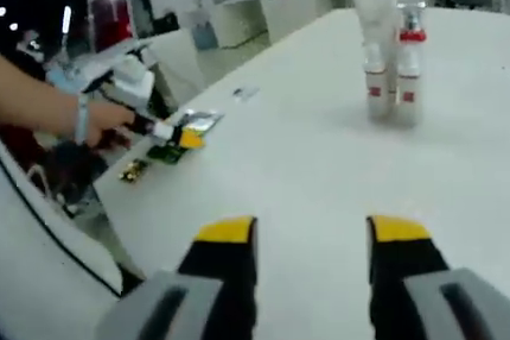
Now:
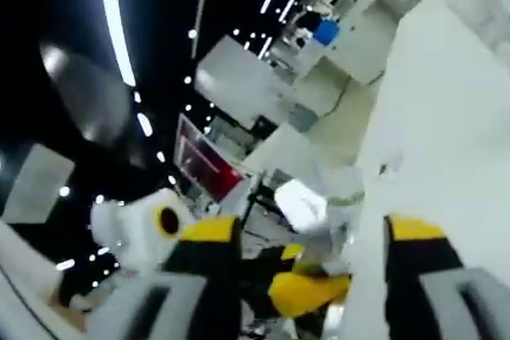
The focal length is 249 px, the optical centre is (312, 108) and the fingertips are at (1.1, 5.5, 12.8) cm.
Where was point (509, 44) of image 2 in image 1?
[378, 47]
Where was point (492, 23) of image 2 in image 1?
[376, 27]
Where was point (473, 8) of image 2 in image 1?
[370, 11]
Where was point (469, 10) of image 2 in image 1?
[366, 10]
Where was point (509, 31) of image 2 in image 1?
[385, 40]
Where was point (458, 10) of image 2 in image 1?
[359, 7]
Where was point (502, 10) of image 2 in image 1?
[389, 21]
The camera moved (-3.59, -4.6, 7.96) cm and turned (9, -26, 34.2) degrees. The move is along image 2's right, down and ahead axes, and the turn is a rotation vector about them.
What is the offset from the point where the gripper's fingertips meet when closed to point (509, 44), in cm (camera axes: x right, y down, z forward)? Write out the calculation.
Match in image 1: (378, 47)
Lens distortion: too large to triangulate
Depth ≈ 18.9 cm
Right of the camera ≈ 20.2 cm
Down from the camera ≈ -6.5 cm
From the fingertips = (right, down, depth) - fingertips = (20.2, -6.5, 18.9) - (1.1, 5.5, 12.8) = (19.1, -12.0, 6.1) cm
If I closed now, would that point be between the fingertips? no
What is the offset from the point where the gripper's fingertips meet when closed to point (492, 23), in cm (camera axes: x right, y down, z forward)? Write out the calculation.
Match in image 1: (376, 27)
Lens distortion: too large to triangulate
Depth ≈ 19.1 cm
Right of the camera ≈ 18.2 cm
Down from the camera ≈ -8.6 cm
From the fingertips = (right, down, depth) - fingertips = (18.2, -8.6, 19.1) - (1.1, 5.5, 12.8) = (17.1, -14.1, 6.3) cm
If I closed now, would that point be between the fingertips? no
